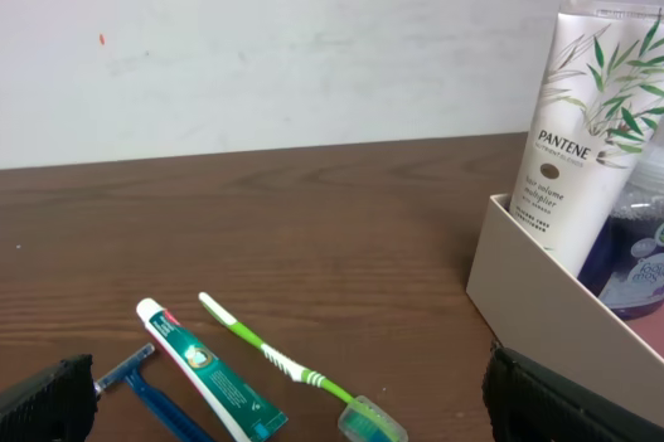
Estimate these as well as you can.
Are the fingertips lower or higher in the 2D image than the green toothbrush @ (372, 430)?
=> higher
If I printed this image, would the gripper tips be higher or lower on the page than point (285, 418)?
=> higher
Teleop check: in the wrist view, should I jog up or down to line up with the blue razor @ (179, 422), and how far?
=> down 0.149 meters
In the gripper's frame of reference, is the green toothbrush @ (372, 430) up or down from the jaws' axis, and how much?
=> down 0.136 meters
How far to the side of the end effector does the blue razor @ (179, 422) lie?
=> left 0.062 meters
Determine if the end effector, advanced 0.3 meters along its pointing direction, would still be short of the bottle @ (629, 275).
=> no
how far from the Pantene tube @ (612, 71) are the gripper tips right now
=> around 0.221 meters
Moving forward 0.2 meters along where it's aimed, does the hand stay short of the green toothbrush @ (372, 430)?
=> no
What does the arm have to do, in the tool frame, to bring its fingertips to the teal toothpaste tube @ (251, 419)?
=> left 0.017 meters, down 0.143 meters, forward 0.101 meters
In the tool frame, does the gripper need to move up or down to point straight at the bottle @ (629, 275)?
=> down
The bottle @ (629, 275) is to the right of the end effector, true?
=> yes
